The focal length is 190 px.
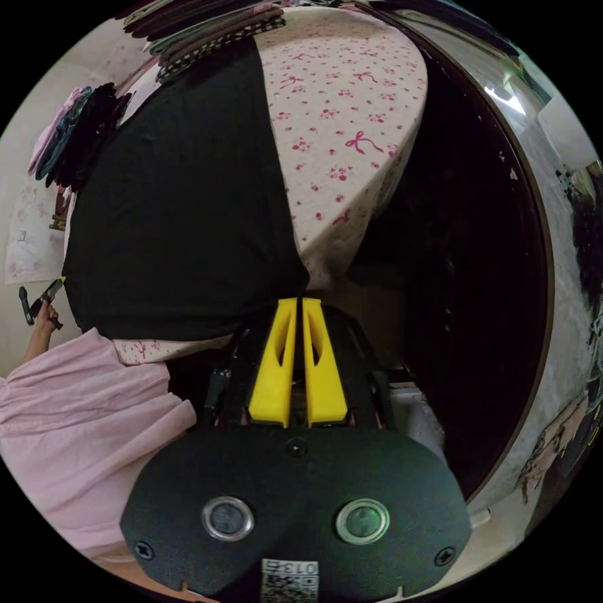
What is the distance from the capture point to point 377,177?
0.478ft

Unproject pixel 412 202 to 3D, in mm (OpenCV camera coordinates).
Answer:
(540, -476, 755)

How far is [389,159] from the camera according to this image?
0.453 ft

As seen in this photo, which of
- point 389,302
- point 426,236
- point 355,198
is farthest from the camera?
point 389,302

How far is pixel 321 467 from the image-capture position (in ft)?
0.13

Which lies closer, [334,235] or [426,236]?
[334,235]

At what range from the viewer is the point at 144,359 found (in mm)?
229

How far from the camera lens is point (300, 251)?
16.4cm

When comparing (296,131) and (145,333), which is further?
(145,333)

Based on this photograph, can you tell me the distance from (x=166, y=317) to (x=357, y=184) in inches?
10.06

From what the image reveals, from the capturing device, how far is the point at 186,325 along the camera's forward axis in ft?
0.65

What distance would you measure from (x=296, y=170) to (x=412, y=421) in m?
0.83

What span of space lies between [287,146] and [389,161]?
10.3 cm

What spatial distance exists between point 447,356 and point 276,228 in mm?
559

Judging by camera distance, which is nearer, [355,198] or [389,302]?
[355,198]

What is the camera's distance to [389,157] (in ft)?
0.45

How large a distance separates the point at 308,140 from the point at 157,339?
0.996ft

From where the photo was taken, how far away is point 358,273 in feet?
3.05

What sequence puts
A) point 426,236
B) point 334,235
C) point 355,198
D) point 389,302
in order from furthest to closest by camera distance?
1. point 389,302
2. point 426,236
3. point 334,235
4. point 355,198

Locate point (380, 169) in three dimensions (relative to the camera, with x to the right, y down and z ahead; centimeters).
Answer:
(7.4, -12.1, 14.1)

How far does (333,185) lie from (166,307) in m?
0.23

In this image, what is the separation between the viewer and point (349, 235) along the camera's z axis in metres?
0.24

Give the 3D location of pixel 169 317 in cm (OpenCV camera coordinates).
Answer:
(-16.0, 1.9, 19.5)
